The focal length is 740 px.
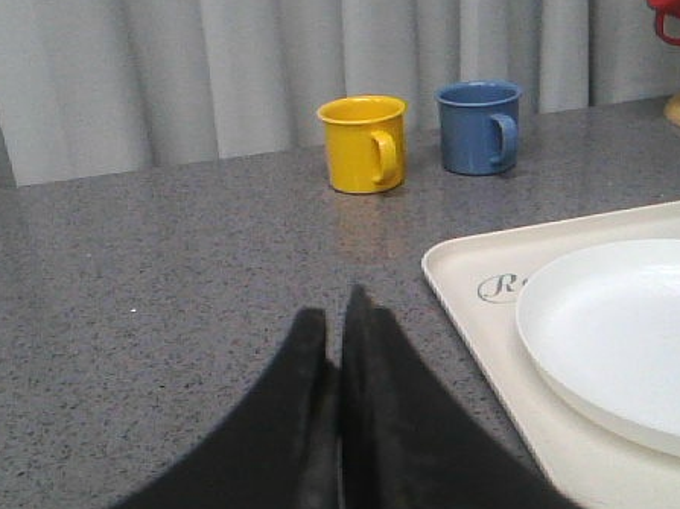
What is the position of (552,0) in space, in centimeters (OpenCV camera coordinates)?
(22.0, -26.2, 75.2)

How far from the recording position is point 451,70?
30.75 inches

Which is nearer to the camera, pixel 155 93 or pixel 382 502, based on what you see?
pixel 382 502

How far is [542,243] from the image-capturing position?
52.2 cm

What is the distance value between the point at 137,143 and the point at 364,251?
0.318 meters

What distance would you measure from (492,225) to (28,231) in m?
0.386

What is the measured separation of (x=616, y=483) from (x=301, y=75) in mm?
539

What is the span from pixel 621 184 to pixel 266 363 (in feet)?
1.147

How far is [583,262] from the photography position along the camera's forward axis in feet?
1.514

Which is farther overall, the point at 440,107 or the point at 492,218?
the point at 440,107

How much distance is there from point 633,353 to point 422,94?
1.481 ft

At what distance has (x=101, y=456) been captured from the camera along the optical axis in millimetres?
375

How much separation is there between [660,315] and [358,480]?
381mm

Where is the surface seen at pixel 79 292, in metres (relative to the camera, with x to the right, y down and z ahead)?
(-0.182, 0.026, 0.530)

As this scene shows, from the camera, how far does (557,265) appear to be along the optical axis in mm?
455

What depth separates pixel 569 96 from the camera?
2.619 feet

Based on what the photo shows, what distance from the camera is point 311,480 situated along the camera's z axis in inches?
2.93

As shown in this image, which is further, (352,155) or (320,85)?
(320,85)

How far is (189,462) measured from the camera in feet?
0.246

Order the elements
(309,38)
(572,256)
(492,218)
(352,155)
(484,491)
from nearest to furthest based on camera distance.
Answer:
1. (484,491)
2. (572,256)
3. (492,218)
4. (352,155)
5. (309,38)

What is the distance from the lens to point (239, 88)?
73.4 cm

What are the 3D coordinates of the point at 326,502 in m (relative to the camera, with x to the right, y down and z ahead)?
(-0.001, 0.024, 0.076)

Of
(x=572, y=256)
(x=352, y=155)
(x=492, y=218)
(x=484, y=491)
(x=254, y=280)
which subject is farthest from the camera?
(x=352, y=155)
